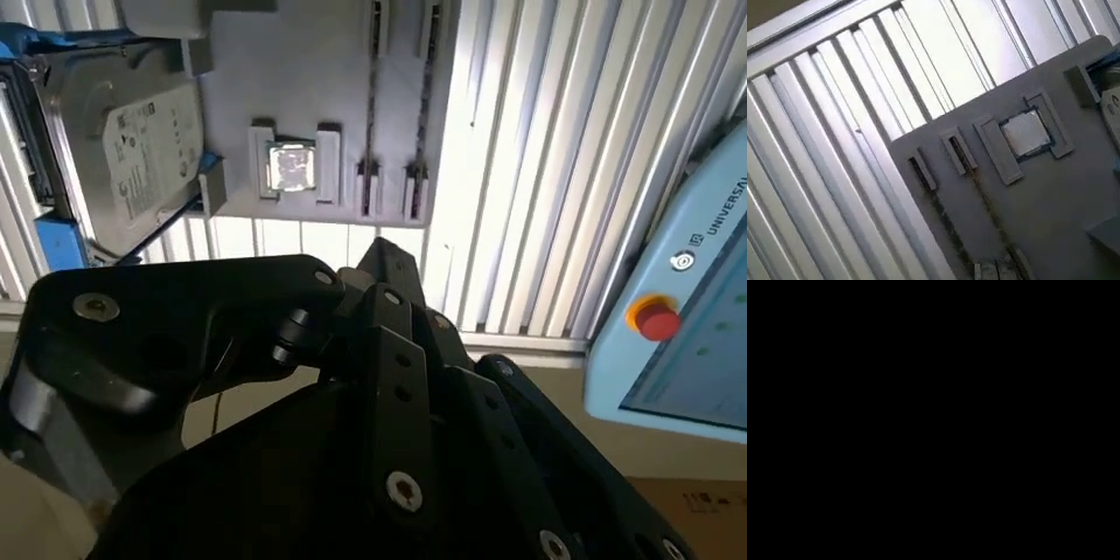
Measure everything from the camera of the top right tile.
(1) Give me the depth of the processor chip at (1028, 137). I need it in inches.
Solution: 13.7 inches
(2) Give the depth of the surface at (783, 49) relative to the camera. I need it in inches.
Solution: 14.6 inches
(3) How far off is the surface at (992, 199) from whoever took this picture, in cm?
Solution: 35.7 centimetres
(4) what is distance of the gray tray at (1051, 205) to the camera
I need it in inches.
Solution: 14.0 inches
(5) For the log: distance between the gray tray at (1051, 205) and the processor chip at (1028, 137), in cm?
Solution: 6.1 centimetres
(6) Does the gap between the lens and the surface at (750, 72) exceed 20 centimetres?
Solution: Yes
